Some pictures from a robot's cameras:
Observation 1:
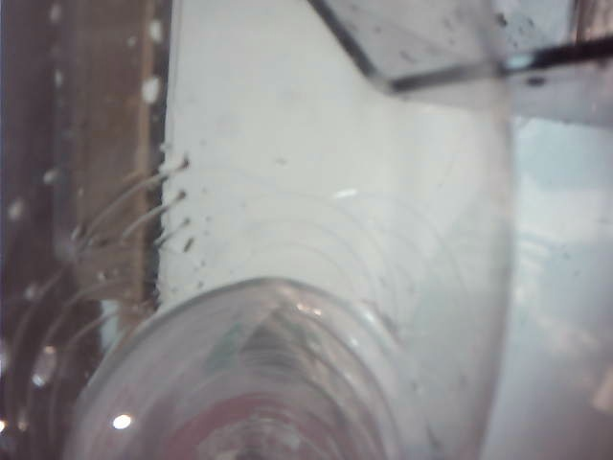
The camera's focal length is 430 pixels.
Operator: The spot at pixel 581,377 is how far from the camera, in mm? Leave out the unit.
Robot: 138
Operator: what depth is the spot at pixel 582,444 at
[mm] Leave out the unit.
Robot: 138
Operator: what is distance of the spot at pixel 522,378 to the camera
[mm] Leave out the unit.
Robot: 153
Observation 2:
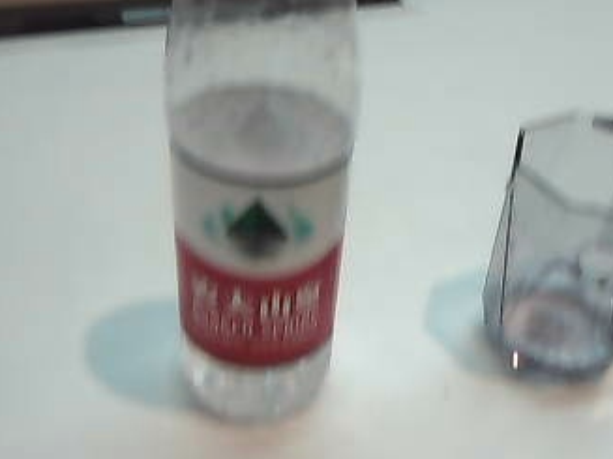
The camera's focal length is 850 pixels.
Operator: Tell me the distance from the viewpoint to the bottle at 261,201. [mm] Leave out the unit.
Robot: 280
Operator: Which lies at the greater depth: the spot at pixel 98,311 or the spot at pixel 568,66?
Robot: spot at pixel 568,66
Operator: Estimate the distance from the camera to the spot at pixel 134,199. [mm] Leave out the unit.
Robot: 474
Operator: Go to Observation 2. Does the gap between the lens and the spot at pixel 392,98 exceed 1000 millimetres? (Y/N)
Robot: N
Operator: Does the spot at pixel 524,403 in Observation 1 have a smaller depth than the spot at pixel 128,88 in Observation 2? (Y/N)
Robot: Y
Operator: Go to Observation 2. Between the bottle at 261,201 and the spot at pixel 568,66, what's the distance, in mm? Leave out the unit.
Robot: 434
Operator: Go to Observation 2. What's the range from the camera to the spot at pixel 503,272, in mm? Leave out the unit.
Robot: 368
